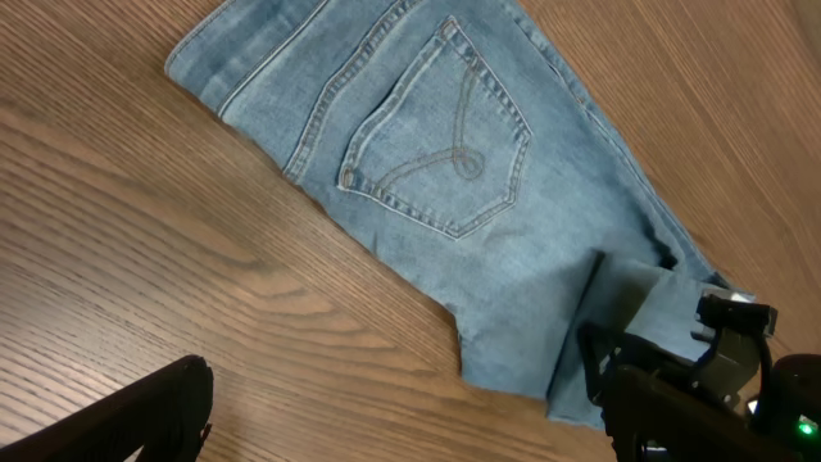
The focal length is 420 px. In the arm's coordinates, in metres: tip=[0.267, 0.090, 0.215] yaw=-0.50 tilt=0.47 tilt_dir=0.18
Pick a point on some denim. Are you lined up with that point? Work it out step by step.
Denim: pixel (417, 109)
Going straight down, the gripper lands at: (297, 230)
Error right in the picture ≈ 0.091 m
Error up in the picture ≈ 0.088 m
Picture right, in the arm's axes = (cos(yaw), sin(yaw)) = (cos(-0.50), sin(-0.50)) = (0.878, -0.479)
Picture up, in the arm's axes = (-sin(yaw), cos(yaw)) = (0.479, 0.878)
Move = error right × picture right + error up × picture up = 0.091 × (0.878, -0.479) + 0.088 × (0.479, 0.878) = (0.122, 0.034) m
Target = tip + move = (0.267, 0.090) + (0.122, 0.034) = (0.389, 0.124) m
Distance to move = √(0.122² + 0.034²) = 0.127 m
Lined up (within 0.02 m)? 0.127 ≥ 0.02, so no
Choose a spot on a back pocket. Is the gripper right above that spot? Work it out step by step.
Back pocket: pixel (438, 148)
Going straight down, the gripper lands at: (297, 230)
Error right in the picture ≈ 0.107 m
Error up in the picture ≈ 0.060 m
Picture right, in the arm's axes = (cos(yaw), sin(yaw)) = (cos(-0.50), sin(-0.50)) = (0.878, -0.479)
Picture up, in the arm's axes = (-sin(yaw), cos(yaw)) = (0.479, 0.878)
Move = error right × picture right + error up × picture up = 0.107 × (0.878, -0.479) + 0.060 × (0.479, 0.878) = (0.123, 0.001) m
Target = tip + move = (0.267, 0.090) + (0.123, 0.001) = (0.390, 0.091) m
Distance to move = √(0.123² + 0.001²) = 0.123 m
Lined up (within 0.02 m)? 0.123 ≥ 0.02, so no
